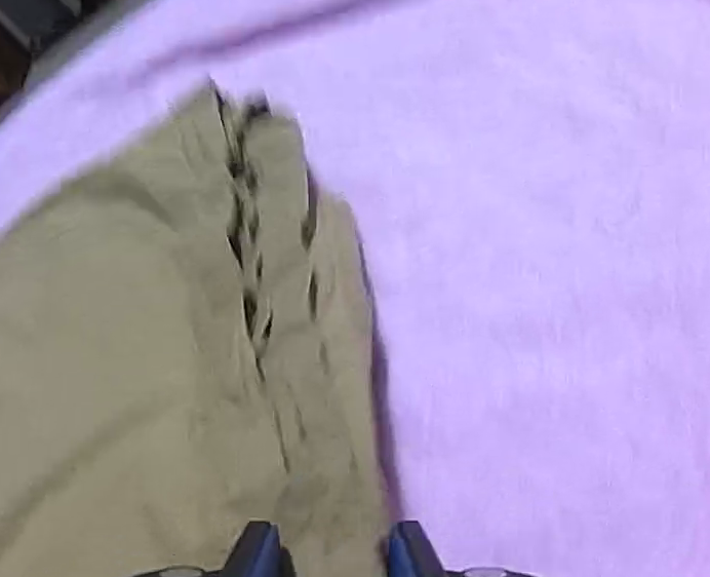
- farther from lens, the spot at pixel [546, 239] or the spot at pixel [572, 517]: the spot at pixel [546, 239]
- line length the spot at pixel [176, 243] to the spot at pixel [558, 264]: 109 mm
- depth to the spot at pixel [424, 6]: 324 mm
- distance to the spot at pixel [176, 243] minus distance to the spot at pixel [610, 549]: 75 mm
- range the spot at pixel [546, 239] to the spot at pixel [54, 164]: 347 mm
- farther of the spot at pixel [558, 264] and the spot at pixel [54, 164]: the spot at pixel [54, 164]
